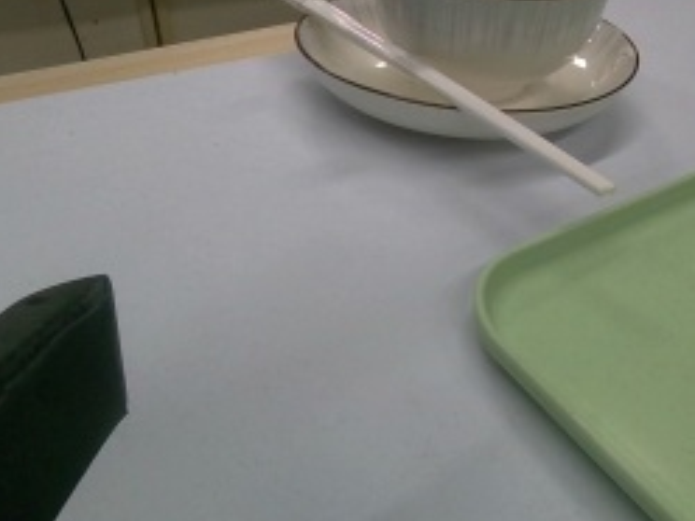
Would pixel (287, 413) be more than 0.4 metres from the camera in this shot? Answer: No.
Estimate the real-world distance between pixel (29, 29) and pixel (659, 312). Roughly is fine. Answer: 1.45 metres.
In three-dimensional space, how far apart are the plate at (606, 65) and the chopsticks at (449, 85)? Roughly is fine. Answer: 0.11 metres.
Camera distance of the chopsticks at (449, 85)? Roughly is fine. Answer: 0.27 metres.
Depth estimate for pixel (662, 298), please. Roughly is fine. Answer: 0.21 metres.
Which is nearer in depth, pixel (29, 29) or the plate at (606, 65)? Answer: The plate at (606, 65).
